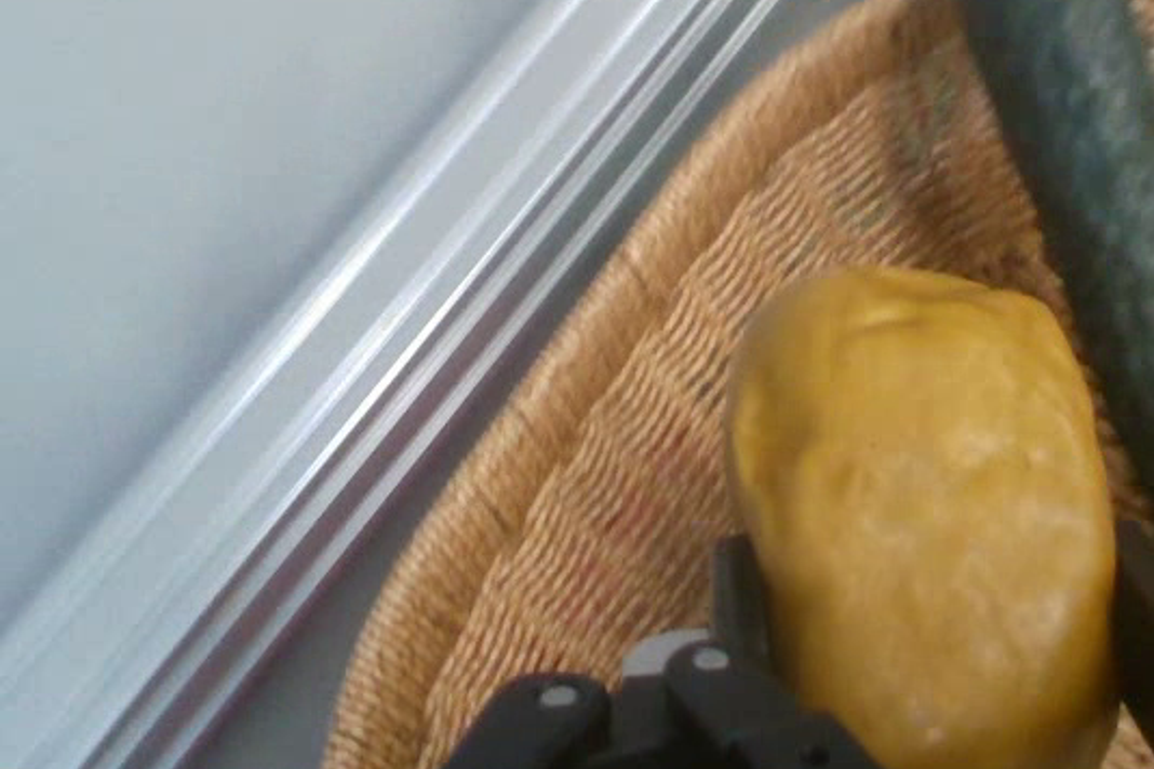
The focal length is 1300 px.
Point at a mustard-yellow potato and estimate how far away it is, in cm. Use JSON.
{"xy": [919, 489], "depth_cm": 16.0}
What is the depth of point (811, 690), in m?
0.154
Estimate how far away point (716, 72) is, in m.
0.510
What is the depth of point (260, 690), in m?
0.488
